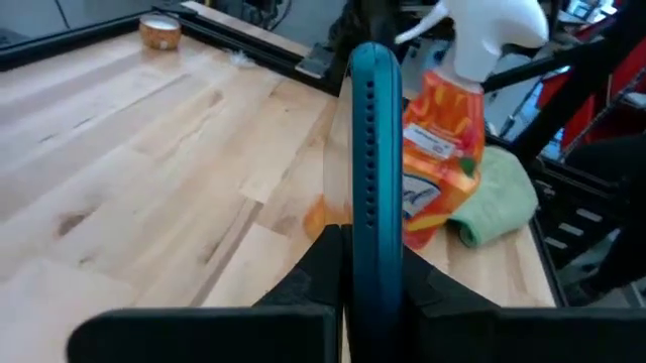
Question: What distance separates the spot at pixel [453, 95] from the camera?
Answer: 0.227 metres

Question: Which is nearest the camera out of the spot at pixel [98, 59] and the spot at pixel [443, 72]?
Answer: the spot at pixel [443, 72]

Question: Does the spot at pixel [21, 274] appear closer to the camera than the spot at pixel [554, 188] in this picture?
Answer: yes

Question: Can you tell how far the spot at pixel [485, 26] is from the camera?
Answer: 0.200 metres

Question: The spot at pixel [554, 188] to the spot at pixel [453, 95], how far?
Answer: 0.533 metres

Question: Say the depth of the spot at pixel [250, 87].
Answer: 0.560 metres

